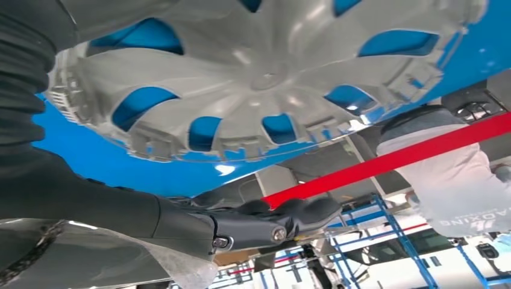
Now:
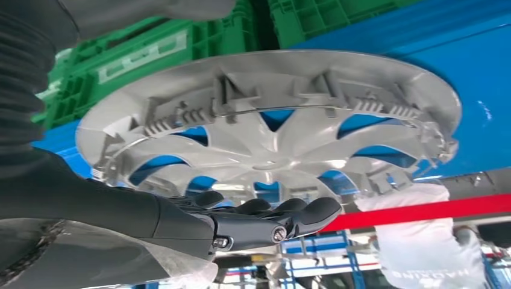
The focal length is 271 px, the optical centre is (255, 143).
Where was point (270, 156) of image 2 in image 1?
[265, 63]
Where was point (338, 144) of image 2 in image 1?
[339, 25]
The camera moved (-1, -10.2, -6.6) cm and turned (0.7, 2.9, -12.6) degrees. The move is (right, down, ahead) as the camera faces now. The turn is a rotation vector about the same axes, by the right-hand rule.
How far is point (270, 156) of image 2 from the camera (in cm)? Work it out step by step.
Match in image 1: (265, 63)
Lens distortion: small
Corrected for the turn = (265, 63) rotated by (-0.7, -2.9, 12.6) degrees = (268, 69)
Parallax in y = 69 - 156 = -87 px
Pixels from centre = 69 - 143 = -74 px
Depth = (focal length * move down - pixels from centre * move ahead) / parallax = (271 * (-10.2) - (-74) * (-6.6)) / (-87) = (-2764.2 - 488.4) / (-87) = -3252.6 / (-87) = 37.4 cm
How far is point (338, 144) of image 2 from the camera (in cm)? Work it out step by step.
Match in image 1: (339, 25)
Lens distortion: small
Corrected for the turn = (339, 25) rotated by (-0.7, -2.9, 12.6) degrees = (347, 50)
Parallax in y = 50 - 144 = -94 px
Pixels from centre = 50 - 143 = -93 px
Depth = (focal length * move down - pixels from centre * move ahead) / parallax = (271 * (-10.2) - (-93) * (-6.6)) / (-94) = (-2764.2 - 613.8) / (-94) = -3378 / (-94) = 35.9 cm
